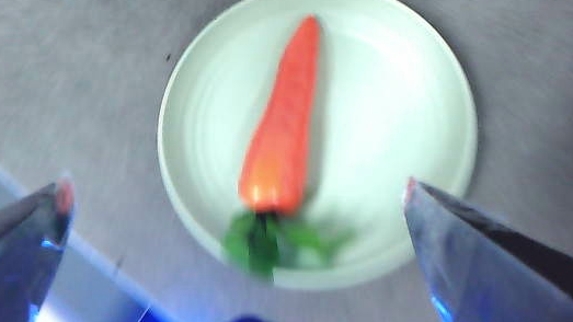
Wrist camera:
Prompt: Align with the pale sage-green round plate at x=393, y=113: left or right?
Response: right

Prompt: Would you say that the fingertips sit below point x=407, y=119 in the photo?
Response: yes

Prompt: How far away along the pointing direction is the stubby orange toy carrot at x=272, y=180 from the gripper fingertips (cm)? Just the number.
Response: 14.1

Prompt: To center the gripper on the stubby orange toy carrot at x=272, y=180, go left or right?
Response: right

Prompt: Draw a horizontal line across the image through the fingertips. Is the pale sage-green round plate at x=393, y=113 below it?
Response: no

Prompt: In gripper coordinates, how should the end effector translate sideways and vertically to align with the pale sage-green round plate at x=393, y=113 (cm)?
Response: 10.0 to the right / 5.4 down

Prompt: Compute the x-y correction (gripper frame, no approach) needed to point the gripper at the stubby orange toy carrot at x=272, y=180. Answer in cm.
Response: 1.9 to the right / 8.1 down

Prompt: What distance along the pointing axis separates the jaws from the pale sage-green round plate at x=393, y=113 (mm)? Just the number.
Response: 180

